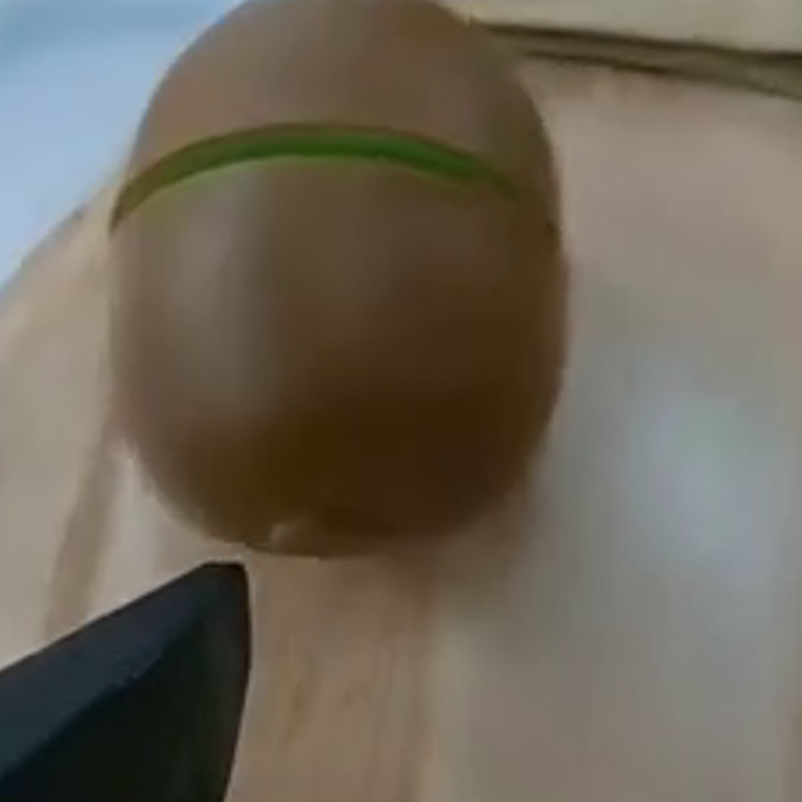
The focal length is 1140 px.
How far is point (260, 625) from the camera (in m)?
0.143
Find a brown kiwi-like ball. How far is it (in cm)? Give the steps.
Position in the image: (334, 218)
Opposite edges: (117, 266), (562, 266)
Size in pixels = 562 - 117 = 445 px
Physical size ~ 4.3 cm
Distance = focal length * physical size / size in pixels = 1140 * 4.3 / 445 = 11.0 cm
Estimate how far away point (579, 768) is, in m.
0.137
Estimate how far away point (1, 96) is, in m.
0.164
